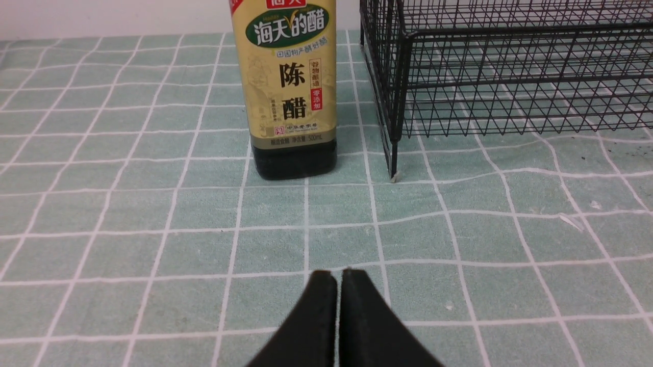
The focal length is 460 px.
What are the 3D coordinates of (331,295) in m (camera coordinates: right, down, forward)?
(0.001, 0.023, 0.099)

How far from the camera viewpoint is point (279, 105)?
0.32 meters

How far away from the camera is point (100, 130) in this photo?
394 millimetres

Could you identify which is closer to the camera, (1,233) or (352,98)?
(1,233)

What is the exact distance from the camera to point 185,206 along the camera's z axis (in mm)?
328

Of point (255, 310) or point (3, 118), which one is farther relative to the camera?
point (3, 118)

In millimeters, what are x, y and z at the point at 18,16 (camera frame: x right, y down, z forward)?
(-369, -206, 547)

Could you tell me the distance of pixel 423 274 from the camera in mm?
292

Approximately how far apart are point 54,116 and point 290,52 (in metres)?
0.24

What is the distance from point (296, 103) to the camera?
32.3 centimetres

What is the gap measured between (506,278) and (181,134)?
27.9 centimetres

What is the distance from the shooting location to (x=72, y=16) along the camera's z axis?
55.2 cm

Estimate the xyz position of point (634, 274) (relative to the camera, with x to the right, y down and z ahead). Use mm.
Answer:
(193, 54, 291)

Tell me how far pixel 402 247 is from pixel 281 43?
0.15m

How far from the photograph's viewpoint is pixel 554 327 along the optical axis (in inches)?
10.43

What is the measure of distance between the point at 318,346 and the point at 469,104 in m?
0.41

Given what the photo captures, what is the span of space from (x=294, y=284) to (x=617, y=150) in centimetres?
30.9

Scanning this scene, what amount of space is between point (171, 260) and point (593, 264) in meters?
0.27

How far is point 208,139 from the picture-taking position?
0.39 metres

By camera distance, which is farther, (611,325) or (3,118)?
(3,118)

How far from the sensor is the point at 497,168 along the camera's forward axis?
375 mm
